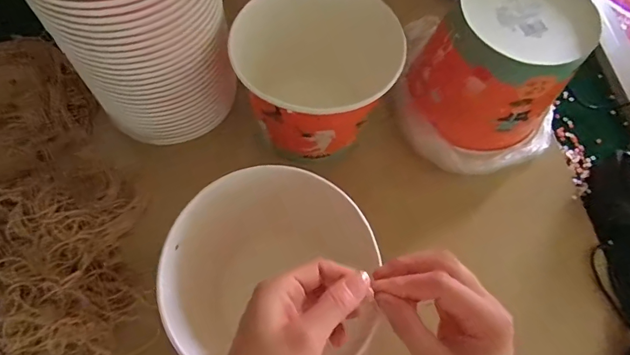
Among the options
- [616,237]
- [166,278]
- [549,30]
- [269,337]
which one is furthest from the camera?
[616,237]

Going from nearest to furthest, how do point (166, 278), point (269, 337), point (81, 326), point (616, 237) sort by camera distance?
1. point (269, 337)
2. point (166, 278)
3. point (81, 326)
4. point (616, 237)

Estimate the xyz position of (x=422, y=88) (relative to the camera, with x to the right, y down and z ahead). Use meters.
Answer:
(0.119, -0.098, 0.474)

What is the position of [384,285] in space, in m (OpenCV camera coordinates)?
(0.044, 0.070, 0.273)

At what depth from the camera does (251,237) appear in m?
0.398

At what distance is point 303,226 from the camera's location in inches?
16.83

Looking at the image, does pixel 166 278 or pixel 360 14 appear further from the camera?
pixel 360 14

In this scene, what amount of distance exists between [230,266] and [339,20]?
277 mm

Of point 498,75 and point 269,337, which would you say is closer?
point 269,337

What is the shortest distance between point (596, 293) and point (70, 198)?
55.7cm

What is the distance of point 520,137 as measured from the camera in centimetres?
46.7

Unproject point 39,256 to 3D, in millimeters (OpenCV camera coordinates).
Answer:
(-255, 73, 377)

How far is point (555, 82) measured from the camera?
39.6cm

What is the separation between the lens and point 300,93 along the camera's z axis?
48.7 centimetres

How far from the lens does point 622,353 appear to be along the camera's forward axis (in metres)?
0.436

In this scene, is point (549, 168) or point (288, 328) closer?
point (288, 328)

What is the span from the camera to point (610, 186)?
49.1 cm

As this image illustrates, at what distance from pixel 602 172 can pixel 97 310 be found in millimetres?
559

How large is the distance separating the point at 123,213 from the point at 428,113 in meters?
0.355

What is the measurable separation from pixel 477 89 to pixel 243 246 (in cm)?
27.6

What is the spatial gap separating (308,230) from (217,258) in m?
0.100

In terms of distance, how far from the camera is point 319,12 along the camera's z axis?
1.457ft

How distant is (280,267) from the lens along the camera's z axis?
0.426m
